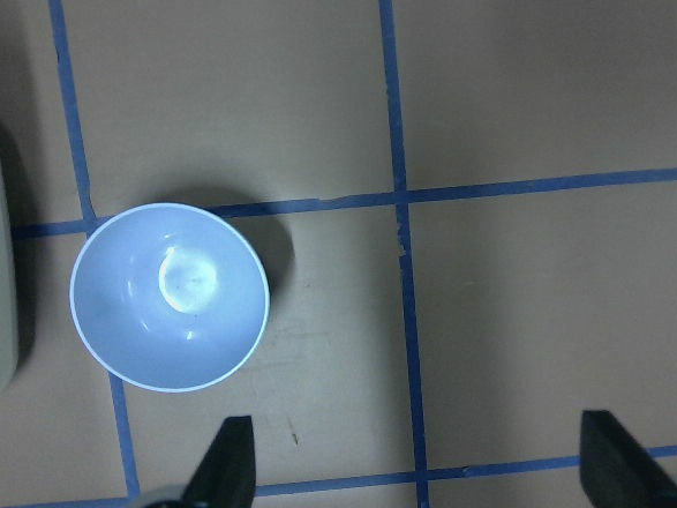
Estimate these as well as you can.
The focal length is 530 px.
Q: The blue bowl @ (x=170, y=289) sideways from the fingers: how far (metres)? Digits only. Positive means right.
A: -0.176
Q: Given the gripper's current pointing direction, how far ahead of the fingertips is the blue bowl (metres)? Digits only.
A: 0.266
